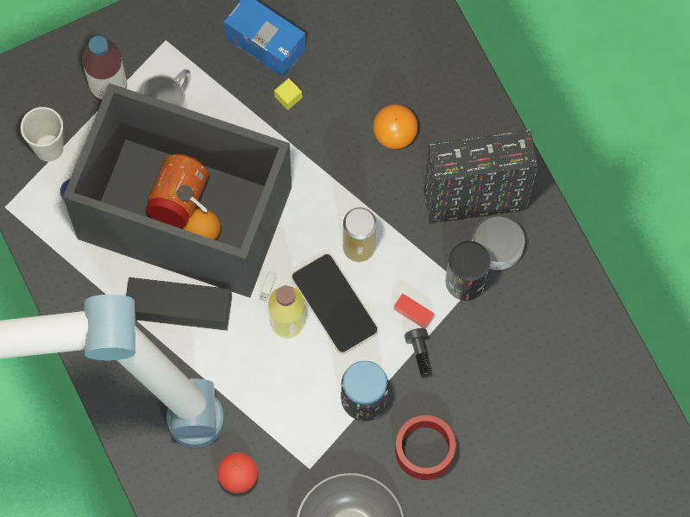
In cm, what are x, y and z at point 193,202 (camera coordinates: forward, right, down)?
(372.5, -24.2, -8.9)

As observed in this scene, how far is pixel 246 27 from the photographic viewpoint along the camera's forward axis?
3833 mm

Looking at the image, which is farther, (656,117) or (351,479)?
(656,117)

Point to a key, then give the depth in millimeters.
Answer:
(188,196), 3700 millimeters

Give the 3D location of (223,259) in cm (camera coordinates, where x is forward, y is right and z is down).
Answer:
(361.2, -18.8, 0.2)

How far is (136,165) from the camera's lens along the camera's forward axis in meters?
3.84

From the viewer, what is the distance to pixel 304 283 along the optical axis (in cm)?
377.4

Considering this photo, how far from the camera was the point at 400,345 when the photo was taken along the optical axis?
3753mm

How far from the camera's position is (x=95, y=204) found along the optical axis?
358.8 centimetres

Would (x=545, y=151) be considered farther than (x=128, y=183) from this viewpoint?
Yes

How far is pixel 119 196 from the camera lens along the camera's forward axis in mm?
3821

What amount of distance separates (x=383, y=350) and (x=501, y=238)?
0.868 ft

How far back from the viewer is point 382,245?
3803 millimetres

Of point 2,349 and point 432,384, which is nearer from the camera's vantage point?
point 2,349

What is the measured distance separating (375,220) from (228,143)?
0.26m

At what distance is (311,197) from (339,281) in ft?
0.50

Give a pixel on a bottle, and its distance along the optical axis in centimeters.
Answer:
(103, 66), 373.8 centimeters

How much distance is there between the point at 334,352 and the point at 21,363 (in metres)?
1.08

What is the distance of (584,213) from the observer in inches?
186.11
